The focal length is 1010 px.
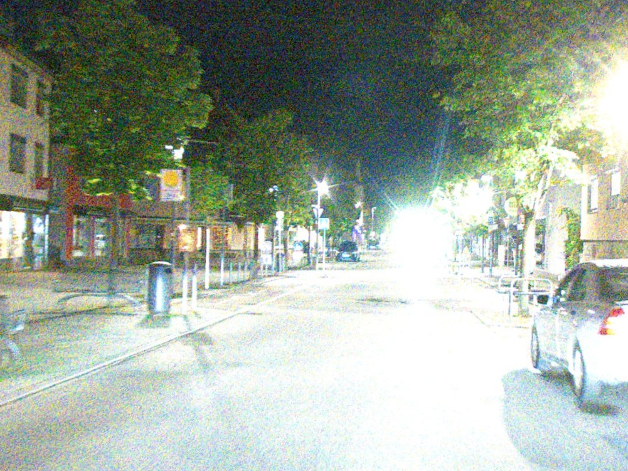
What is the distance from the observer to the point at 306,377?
1189cm

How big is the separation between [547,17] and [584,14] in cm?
189

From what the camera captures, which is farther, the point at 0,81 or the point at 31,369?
the point at 0,81

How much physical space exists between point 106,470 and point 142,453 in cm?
60

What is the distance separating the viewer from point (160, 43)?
80.5ft

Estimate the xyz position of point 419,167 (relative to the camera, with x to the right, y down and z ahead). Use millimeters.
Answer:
(7716, -4717, 73744)

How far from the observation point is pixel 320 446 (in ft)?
25.4

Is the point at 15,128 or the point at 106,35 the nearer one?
the point at 106,35

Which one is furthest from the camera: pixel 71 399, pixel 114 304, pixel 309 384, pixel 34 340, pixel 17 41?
pixel 17 41

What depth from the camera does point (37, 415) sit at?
30.1 feet

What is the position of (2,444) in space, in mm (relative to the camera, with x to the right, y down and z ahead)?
(-2359, 1521, 7874)

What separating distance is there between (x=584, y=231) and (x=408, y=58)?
19835 mm

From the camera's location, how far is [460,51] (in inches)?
872

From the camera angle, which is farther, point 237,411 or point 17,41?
point 17,41

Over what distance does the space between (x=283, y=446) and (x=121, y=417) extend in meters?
1.94

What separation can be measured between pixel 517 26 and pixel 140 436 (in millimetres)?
15343

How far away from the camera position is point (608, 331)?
9958 millimetres

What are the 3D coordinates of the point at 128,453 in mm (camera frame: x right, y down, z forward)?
(-1358, 1523, 7532)

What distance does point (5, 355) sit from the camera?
1353 centimetres

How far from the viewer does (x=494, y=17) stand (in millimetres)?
22429

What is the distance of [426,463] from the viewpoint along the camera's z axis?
7.11 metres

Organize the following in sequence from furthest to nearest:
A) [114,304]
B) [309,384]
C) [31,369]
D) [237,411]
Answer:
[114,304], [31,369], [309,384], [237,411]

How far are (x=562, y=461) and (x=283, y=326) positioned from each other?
485 inches
